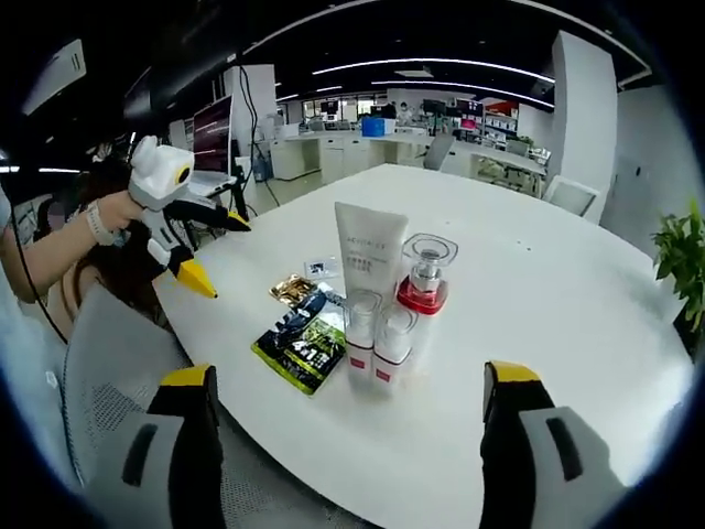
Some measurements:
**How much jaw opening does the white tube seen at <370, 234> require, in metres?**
0.050 metres.

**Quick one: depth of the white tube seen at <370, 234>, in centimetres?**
17.2 centimetres.

